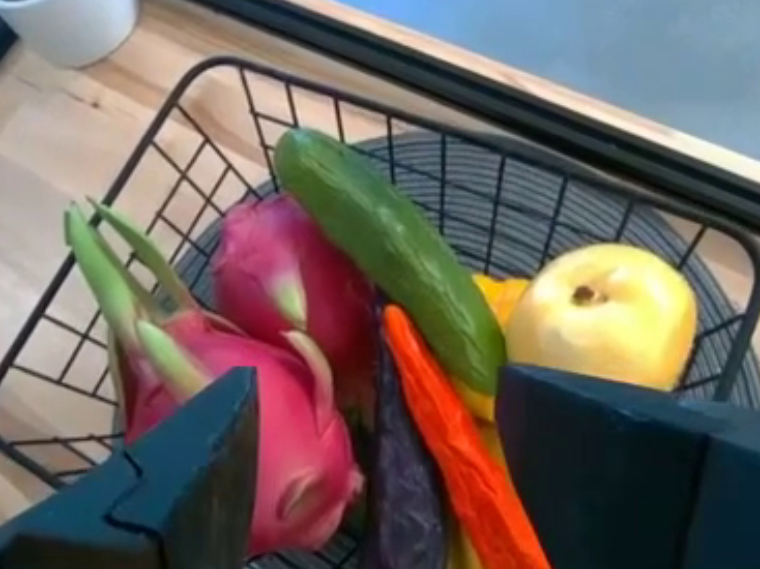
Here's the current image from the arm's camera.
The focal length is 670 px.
Query: If the green cucumber at [394, 255] shifted slightly left in the frame, would the horizontal distance between the green cucumber at [394, 255] and the yellow pear at [597, 313] shrink?
Result: no
Query: Would rotating the camera to the right push the yellow pear at [597, 313] further from the centre of view?
Result: no
